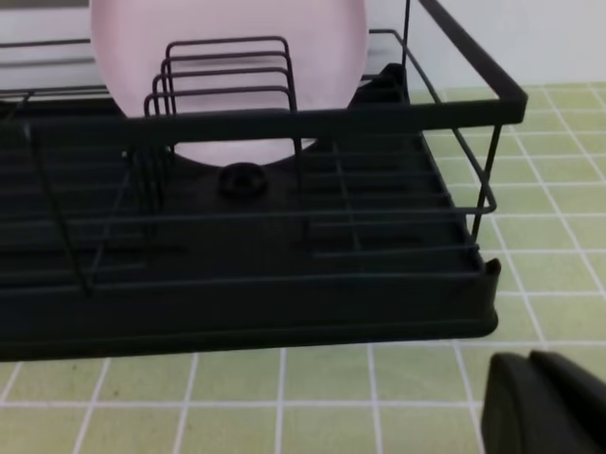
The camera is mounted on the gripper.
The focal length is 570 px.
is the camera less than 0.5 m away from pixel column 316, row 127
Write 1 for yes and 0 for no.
1
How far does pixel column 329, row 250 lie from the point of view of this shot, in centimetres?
Roughly 36.3 cm.
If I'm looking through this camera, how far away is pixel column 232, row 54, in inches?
Roughly 18.5 in.
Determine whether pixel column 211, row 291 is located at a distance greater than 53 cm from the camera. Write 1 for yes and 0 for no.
0
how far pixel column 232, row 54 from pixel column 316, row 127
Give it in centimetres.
Roughly 24.9 cm.
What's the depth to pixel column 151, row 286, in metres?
Roughly 0.306 m.
